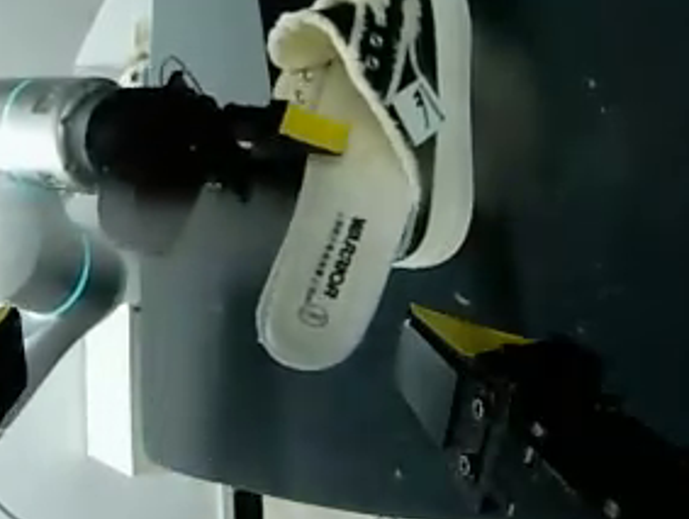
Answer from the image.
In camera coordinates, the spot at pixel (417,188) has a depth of 29.9 cm.
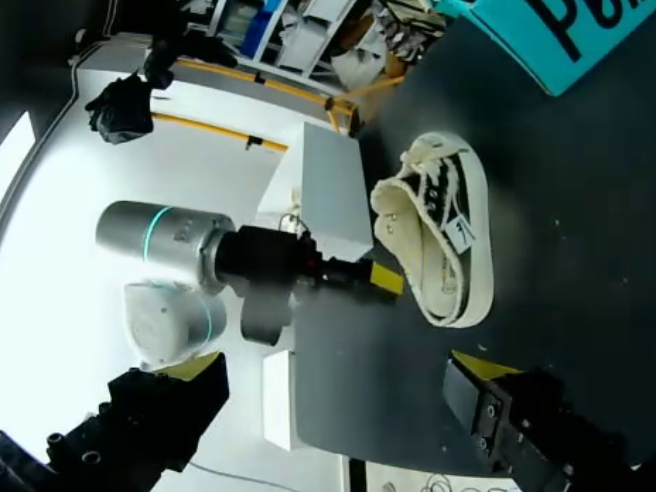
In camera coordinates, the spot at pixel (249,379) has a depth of 150.6 cm.
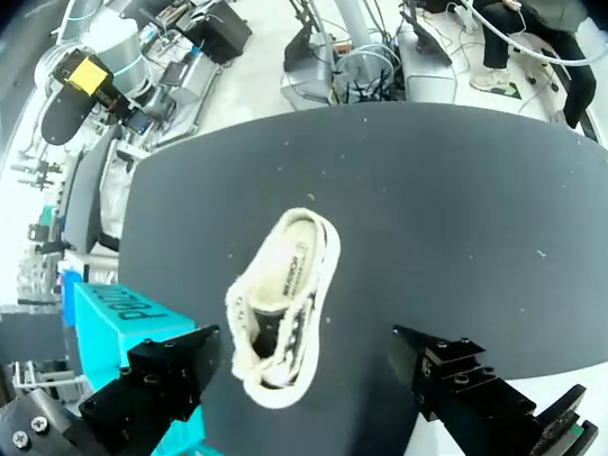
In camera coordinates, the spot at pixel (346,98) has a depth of 97.4 cm.
